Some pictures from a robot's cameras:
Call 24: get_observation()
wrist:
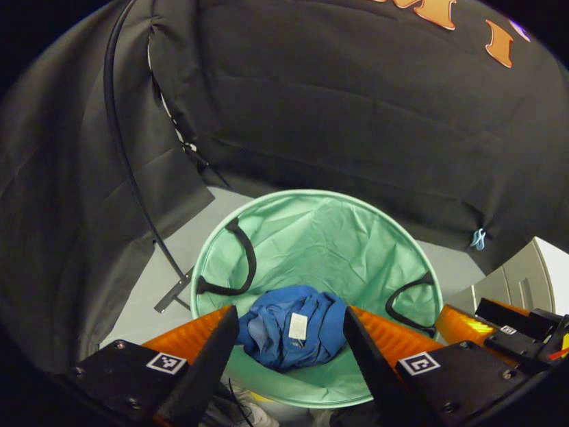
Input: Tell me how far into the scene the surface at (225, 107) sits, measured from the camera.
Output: 63.9 cm
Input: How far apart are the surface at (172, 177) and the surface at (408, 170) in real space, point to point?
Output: 87.4 cm
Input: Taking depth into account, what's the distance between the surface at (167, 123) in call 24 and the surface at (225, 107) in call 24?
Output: 21.8 cm
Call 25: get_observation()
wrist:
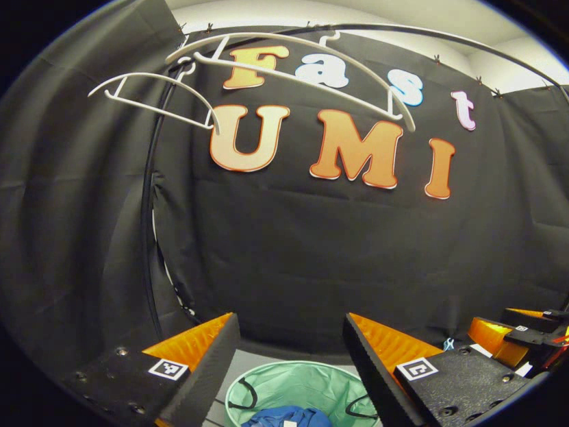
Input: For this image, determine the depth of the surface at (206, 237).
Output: 85.8 cm
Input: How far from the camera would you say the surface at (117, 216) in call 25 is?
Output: 61.1 cm
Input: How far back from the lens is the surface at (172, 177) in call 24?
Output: 74.5 cm
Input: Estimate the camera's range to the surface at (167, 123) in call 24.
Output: 63.4 cm
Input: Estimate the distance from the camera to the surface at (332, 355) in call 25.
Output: 84.8 cm
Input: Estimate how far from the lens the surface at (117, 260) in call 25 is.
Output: 59.8 cm
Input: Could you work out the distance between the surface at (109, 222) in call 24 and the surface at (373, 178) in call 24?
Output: 97.4 cm
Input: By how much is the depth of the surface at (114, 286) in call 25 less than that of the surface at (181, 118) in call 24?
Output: 12.1 cm
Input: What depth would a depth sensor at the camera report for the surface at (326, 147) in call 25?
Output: 76.3 cm
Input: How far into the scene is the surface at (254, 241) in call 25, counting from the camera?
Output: 83.6 cm
